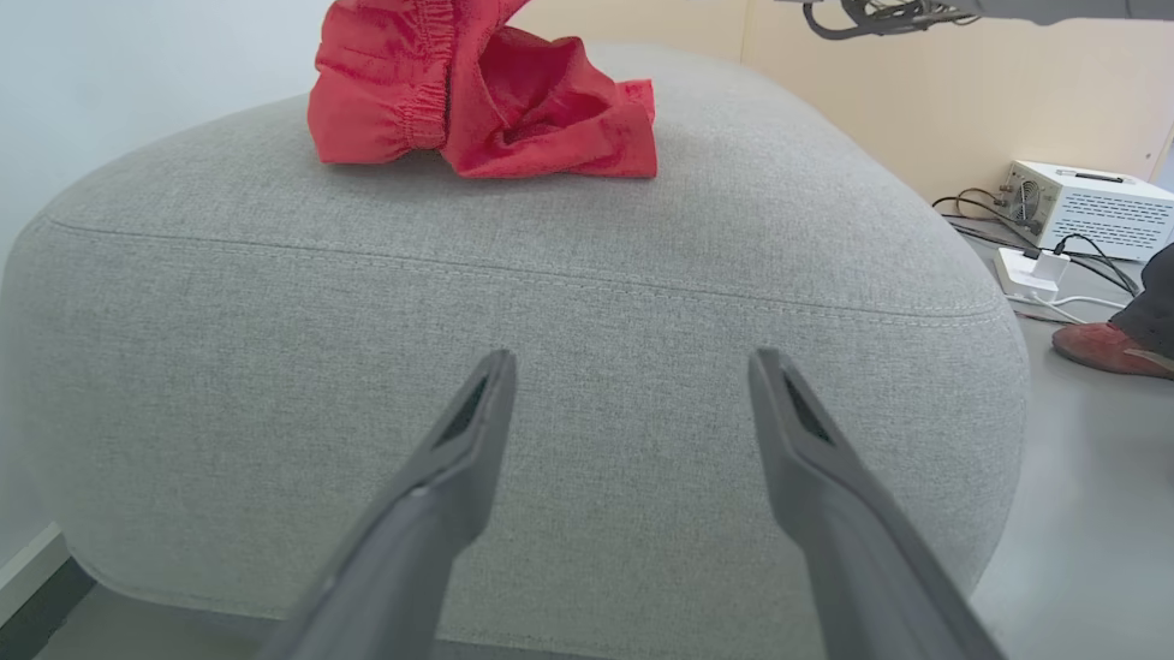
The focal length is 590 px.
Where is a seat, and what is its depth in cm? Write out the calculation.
Pixel: (516, 289)
Edges: (0, 307), (1028, 399)
Span in the image = √((1028 - 0)² + (399 - 307)²) = 1032 px
Actual span ≈ 50.5 cm
Depth = focal length · actual span / span in the image = 590 · 50.5 / 1032 = 28.9 cm
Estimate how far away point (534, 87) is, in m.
0.319
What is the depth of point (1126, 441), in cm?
71.0
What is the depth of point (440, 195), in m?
0.290
